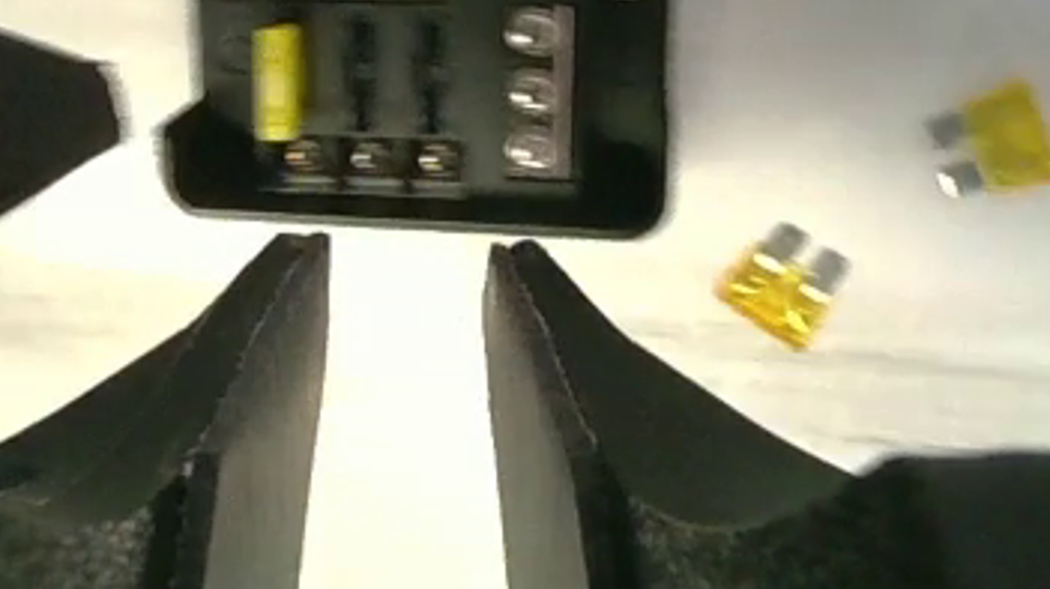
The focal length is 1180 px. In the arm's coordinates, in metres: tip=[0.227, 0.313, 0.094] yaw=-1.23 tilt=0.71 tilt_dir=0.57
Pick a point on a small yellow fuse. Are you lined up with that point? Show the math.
Small yellow fuse: at (773, 285)
Going straight down, the gripper lands at: (461, 163)
Gap right in the image ≈ 0.056 m
Gap up in the image ≈ -0.027 m
Image right, in the arm's axes = (cos(yaw), sin(yaw)) = (cos(-1.23), sin(-1.23)) = (0.334, -0.942)
Image up, in the arm's axes = (-sin(yaw), cos(yaw)) = (0.942, 0.334)
Move = gap right × image right + gap up × image up = 0.056 × (0.334, -0.942) + (-0.027) × (0.942, 0.334) = (-0.007, -0.062) m
Target = tip + move = (0.227, 0.313) + (-0.007, -0.062) = (0.220, 0.251) m
Distance to move = √((-0.007)² + (-0.062)²) = 0.062 m
Lined up (within 0.02 m)? 0.062 ≥ 0.02, so no
